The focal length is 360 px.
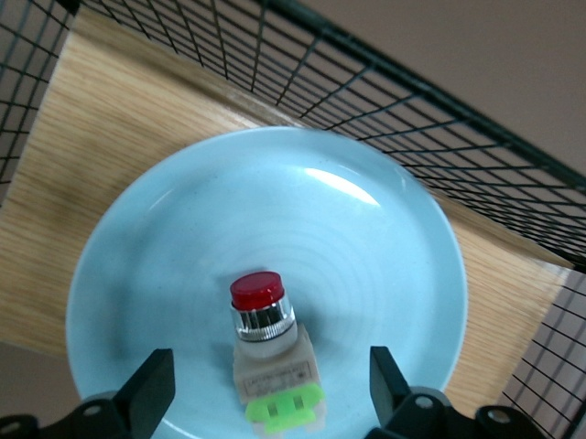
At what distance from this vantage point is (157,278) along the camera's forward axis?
16.5 cm

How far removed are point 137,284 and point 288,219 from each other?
0.250 ft

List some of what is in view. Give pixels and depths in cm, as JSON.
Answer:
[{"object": "red button", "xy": [266, 347], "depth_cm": 15.7}, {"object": "pale-blue plate", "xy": [358, 239], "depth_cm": 17.8}]

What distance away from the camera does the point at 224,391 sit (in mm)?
184

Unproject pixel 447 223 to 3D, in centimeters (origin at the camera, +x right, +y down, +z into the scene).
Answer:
(7.2, 0.0, 16.9)

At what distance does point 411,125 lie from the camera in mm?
114

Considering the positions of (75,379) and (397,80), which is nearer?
(397,80)

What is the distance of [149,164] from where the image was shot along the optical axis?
15.9 cm

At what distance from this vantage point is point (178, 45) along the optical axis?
0.142 metres

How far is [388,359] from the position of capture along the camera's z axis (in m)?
0.136

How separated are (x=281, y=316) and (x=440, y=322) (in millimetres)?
88

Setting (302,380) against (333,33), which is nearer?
(333,33)

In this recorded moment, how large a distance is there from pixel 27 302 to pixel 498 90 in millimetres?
339

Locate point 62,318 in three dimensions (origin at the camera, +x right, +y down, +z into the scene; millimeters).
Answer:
(-110, 45, 165)

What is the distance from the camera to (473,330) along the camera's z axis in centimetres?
20.6

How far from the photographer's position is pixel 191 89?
0.156 metres

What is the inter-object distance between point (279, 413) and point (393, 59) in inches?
5.74

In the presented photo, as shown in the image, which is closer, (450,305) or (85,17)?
(85,17)
